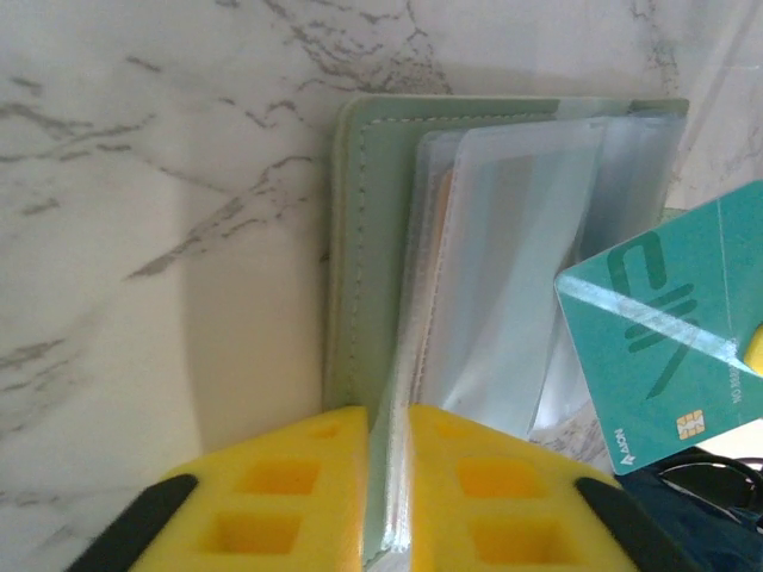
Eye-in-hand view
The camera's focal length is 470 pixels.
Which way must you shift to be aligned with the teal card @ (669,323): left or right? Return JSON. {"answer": "right"}
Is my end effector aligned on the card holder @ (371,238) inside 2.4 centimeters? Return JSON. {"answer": false}
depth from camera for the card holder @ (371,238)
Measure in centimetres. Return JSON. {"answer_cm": 7.6}
